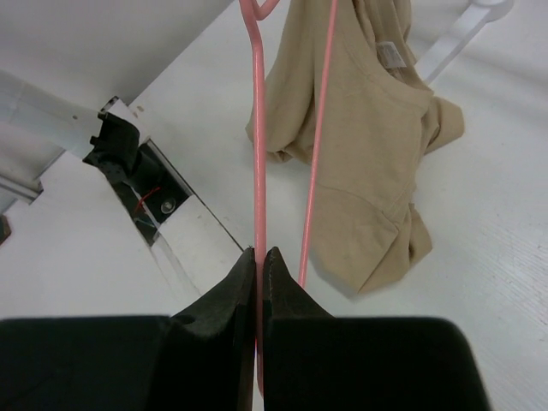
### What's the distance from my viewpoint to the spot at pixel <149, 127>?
Roughly 727 millimetres.

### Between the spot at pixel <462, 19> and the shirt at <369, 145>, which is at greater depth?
The spot at pixel <462, 19>.

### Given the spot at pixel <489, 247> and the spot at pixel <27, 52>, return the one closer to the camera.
The spot at pixel <489, 247>.

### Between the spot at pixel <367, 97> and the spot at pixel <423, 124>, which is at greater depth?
The spot at pixel <423, 124>.

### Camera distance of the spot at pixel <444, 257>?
Roughly 393 millimetres.

